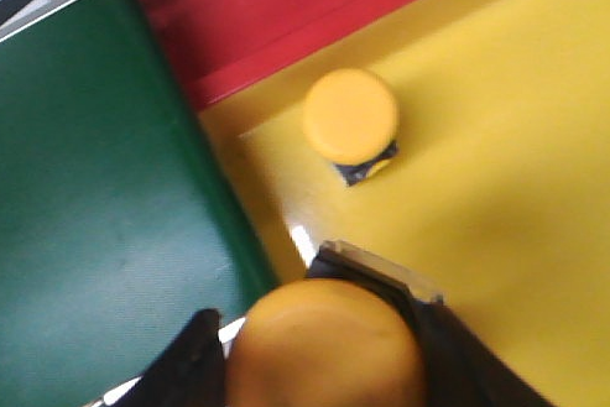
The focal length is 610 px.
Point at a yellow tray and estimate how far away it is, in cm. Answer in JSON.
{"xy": [549, 187], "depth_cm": 30.4}
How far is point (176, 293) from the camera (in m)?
0.24
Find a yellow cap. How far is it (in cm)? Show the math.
Pixel: (349, 107)
Edges: (350, 69), (350, 165)
Size in the image = 165 - 69 = 96 px
Real size ≈ 3.7 cm
Distance from the camera = focal length · real size / size in the image = 610 · 3.7 / 96 = 23.5 cm
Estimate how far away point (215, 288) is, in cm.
24.2
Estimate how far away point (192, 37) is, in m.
0.32
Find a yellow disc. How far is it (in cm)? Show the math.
Pixel: (327, 375)
Edges: (227, 383), (423, 383)
Size in the image = 423 - 227 = 196 px
Real size ≈ 3.4 cm
Distance from the camera = focal length · real size / size in the image = 610 · 3.4 / 196 = 10.6 cm
